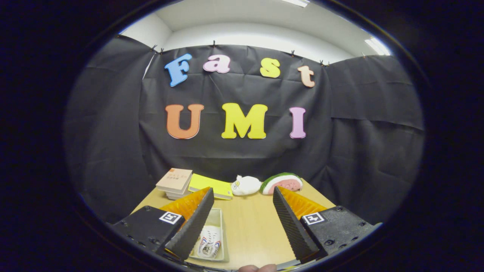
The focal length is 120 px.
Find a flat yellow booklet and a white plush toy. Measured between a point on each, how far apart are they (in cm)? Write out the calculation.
Flat yellow booklet: pixel (211, 183), depth ≈ 66.3 cm
White plush toy: pixel (245, 185), depth ≈ 67.6 cm
Offset in the image plane ≈ 20.3 cm
Depth offset = 67.6 - 66.3 = 1.3 cm
Distance = √(offset in the image plane² + depth offset²) = √(20.3² + 1.3²) = 20.3 cm
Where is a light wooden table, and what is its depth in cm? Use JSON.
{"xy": [249, 226], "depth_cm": 40.3}
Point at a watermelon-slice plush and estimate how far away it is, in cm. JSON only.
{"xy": [282, 182], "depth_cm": 68.2}
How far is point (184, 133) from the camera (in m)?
0.852
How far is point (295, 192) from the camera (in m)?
0.683
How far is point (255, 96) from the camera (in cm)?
88.9
